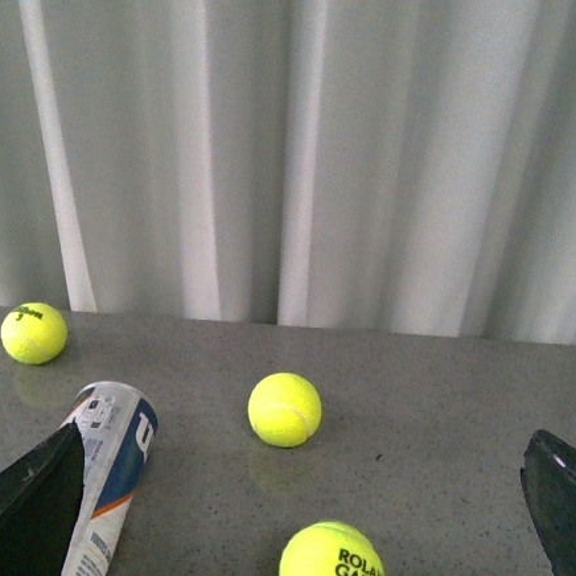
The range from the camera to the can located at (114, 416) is 411 mm.
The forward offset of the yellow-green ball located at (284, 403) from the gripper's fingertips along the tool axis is 284 mm.
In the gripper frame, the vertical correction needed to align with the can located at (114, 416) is 199 mm down.
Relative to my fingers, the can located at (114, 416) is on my left.
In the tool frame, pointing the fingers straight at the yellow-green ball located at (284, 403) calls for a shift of 20 mm right and 219 mm down.
